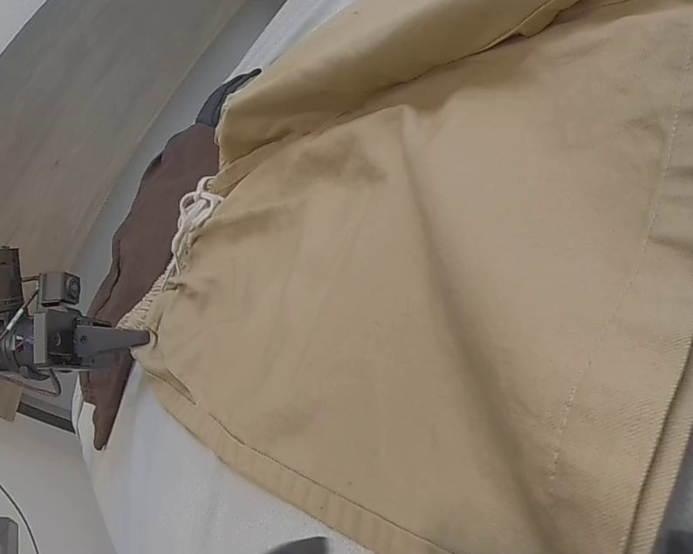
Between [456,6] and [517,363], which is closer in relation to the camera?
[517,363]

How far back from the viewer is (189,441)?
0.965ft

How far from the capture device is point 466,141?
0.185 m

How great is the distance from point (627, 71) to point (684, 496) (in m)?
0.141

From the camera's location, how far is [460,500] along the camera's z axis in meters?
0.115

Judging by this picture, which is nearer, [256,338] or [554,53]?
[554,53]

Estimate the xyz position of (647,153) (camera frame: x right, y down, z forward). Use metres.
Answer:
(0.087, -0.040, 0.113)

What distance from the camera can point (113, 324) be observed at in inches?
22.13

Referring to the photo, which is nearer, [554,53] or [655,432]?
[655,432]

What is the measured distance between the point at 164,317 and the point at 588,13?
0.393 metres

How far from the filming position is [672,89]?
0.115m

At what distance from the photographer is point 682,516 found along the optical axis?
6.8cm

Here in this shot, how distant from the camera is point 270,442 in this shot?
8.12 inches

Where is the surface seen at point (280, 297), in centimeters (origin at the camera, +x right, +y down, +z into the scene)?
(-3.7, 1.1, 26.2)

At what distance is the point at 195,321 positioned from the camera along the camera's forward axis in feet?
1.157

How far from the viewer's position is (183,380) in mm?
319

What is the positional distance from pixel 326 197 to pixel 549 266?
0.570 feet

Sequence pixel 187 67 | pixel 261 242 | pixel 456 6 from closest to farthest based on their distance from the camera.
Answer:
pixel 456 6 → pixel 261 242 → pixel 187 67

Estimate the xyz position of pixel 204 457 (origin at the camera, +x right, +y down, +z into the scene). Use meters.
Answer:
(-0.089, 0.104, 0.266)

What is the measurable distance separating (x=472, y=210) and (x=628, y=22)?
100 mm

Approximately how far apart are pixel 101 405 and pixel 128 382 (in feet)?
0.260

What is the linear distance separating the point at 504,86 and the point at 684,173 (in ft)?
0.345

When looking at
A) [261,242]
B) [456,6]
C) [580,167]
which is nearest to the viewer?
[580,167]
